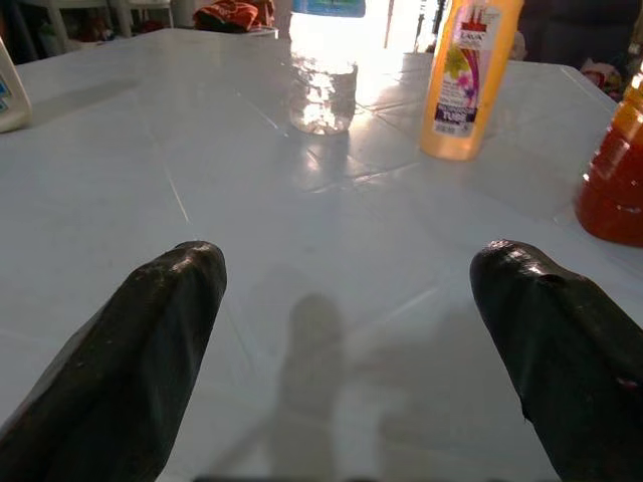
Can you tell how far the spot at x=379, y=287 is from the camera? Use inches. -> 8.2 in
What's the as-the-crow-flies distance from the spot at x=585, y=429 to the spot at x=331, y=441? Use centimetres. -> 9.5 cm
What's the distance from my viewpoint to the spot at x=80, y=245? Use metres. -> 0.220 m
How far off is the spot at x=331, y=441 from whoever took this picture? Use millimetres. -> 142 mm
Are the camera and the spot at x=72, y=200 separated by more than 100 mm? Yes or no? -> yes
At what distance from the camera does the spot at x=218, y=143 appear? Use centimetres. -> 34.9 cm
